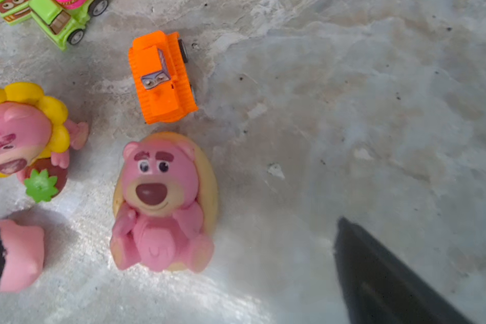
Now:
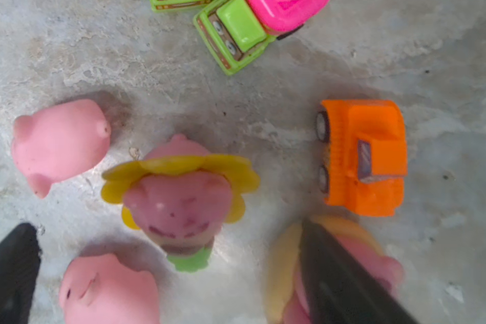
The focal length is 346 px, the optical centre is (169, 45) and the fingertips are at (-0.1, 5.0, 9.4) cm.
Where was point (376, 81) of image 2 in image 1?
[172, 23]
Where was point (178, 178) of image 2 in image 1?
out of view
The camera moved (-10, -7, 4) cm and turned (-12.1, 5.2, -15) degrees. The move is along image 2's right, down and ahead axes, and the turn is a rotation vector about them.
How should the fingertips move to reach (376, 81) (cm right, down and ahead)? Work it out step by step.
Same point in image 1: (172, 23)
Lens distortion: small
With the camera's turn undone = (172, 23) rotated by (12.1, -5.2, 15) degrees = (156, -54)
Parallax in x = 156 - 376 = -220 px
Pixels from centre = 156 - 169 = -13 px
Depth = (focal length * move right - pixels from centre * move ahead) / parallax = (346 * (-10) - (-13) * 4) / (-220) = (-3460 - (-52)) / (-220) = -3408 / (-220) = 15.5 cm
Right of the camera = (x - centre x) * depth / focal length = (376 - 169) * 15.5 / 346 = 9.3 cm
Down from the camera = (y - centre y) * depth / focal length = (81 - 45) * 15.5 / 346 = 1.6 cm
Offset = (right, down, depth) - fingertips = (9.3, 1.6, 15.5) - (-0.1, 5.0, 9.4) = (9.4, -3.4, 6.1) cm
Between the fingers? no
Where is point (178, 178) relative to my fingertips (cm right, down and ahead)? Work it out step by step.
Same point in image 1: out of view, so can't triangulate
Depth by eye ~ 11.2 cm
Right of the camera ~ 0.3 cm
Down from the camera ~ 4.0 cm
Offset = (right, down, depth) - fingertips = (0.3, 4.0, 11.2) - (-0.1, 5.0, 9.4) = (0.4, -1.0, 1.8) cm
Between the fingers? no
